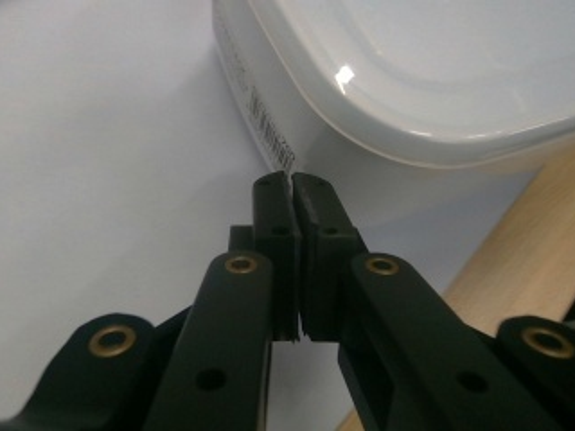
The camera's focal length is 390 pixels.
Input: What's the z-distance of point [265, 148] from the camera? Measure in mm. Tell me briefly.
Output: 117 mm from the camera.
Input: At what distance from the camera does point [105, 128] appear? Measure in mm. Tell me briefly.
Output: I'd estimate 131 mm.
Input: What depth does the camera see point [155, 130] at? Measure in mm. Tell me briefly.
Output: It's 134 mm away.
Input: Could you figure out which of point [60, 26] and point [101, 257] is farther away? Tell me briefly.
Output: Point [60, 26] is further.
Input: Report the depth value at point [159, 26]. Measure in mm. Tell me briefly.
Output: That's 151 mm.
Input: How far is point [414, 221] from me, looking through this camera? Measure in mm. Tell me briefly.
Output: Roughly 139 mm from the viewpoint.
